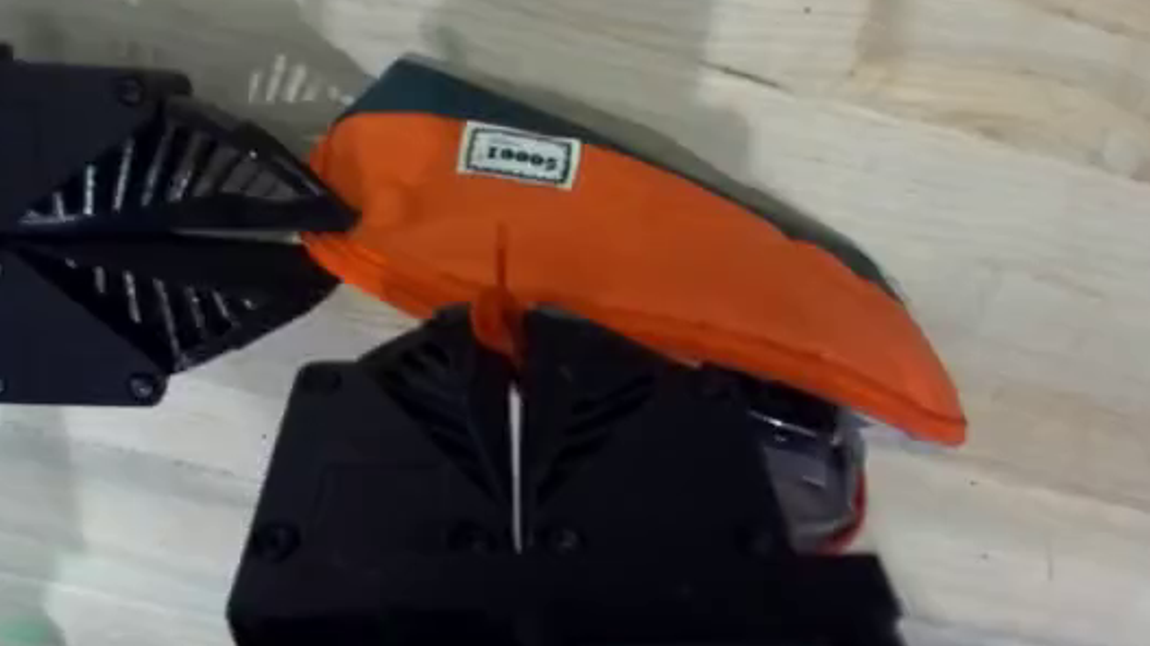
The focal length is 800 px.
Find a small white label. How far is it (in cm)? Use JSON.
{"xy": [509, 153], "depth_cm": 25.0}
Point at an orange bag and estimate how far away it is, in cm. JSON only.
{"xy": [518, 219], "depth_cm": 23.9}
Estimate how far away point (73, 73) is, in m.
0.185
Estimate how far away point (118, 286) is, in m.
0.204
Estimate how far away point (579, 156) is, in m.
0.254
